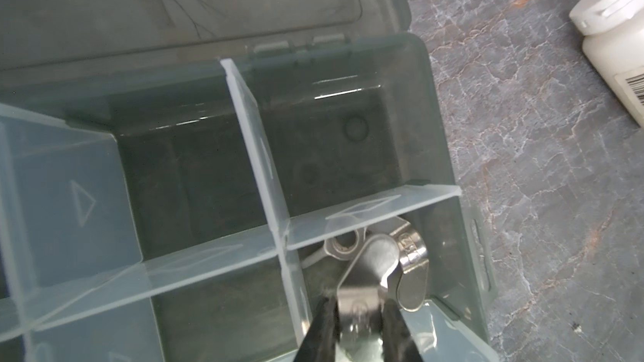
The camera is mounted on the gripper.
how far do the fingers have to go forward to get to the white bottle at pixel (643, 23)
0.105 m.
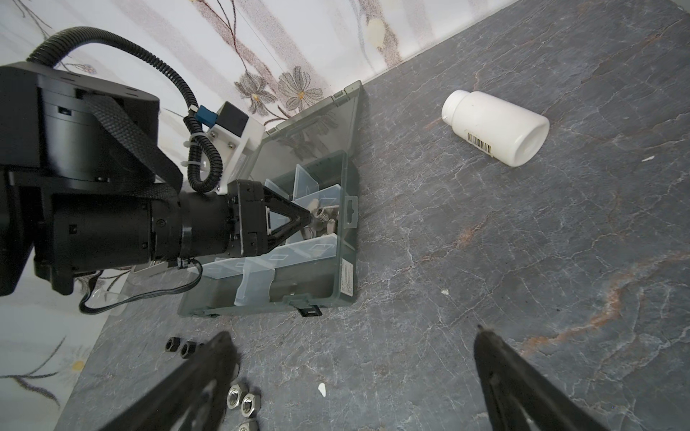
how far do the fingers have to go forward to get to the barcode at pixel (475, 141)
0.209 m.
